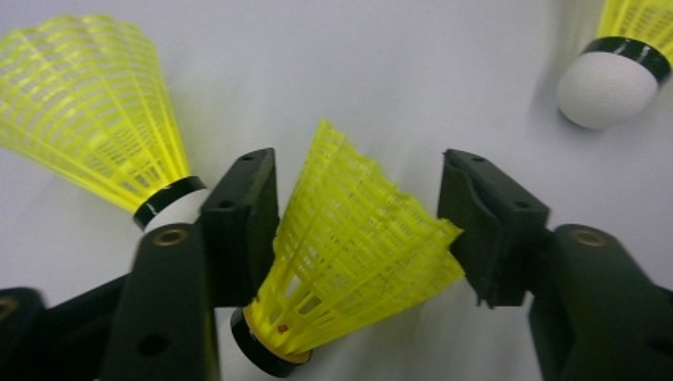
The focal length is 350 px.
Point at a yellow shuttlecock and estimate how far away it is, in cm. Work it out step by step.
Location: (88, 121)
Opposite edges: (50, 21), (115, 204)
Size in the image = √((115 − 50)² + (204 − 21)²) = 194 px
True size ≈ 5.8 cm
Distance from the camera = focal length × true size / size in the image = 350 × 5.8 / 194 = 10.5 cm
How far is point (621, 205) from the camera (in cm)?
11.7
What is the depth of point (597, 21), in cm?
14.1
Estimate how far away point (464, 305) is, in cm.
11.5
